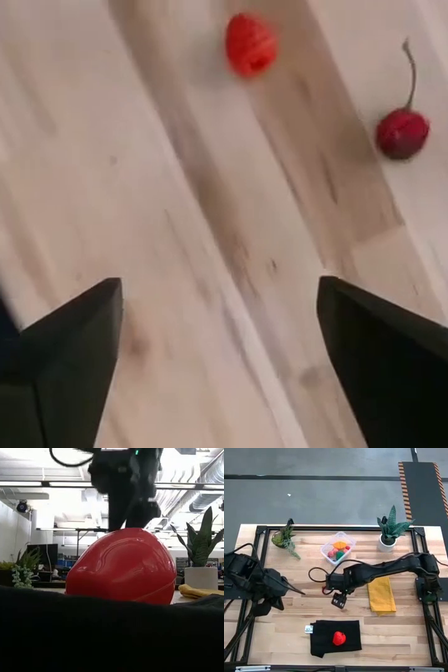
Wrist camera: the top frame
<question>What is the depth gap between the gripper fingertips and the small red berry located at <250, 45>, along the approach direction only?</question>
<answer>Roughly 99 mm.</answer>
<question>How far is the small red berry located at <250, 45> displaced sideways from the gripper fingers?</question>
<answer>Just about 17 mm right.</answer>
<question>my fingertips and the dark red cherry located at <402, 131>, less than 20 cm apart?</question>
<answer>Yes</answer>
